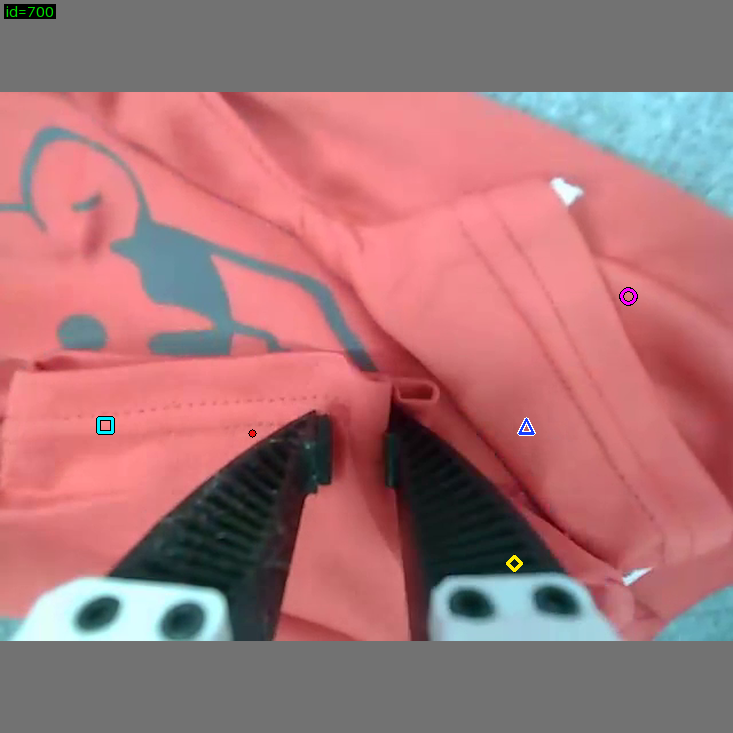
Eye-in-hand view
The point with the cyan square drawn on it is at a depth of 13.6 centimeters.
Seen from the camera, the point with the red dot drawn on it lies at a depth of 13.3 centimeters.
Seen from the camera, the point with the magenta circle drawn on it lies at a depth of 11.1 centimeters.
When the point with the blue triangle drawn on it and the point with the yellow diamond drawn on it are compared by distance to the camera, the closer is the point with the yellow diamond drawn on it.
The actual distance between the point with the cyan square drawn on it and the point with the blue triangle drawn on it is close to 10.6 centimeters.
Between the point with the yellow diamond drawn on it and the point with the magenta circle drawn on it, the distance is 6.2 centimeters.
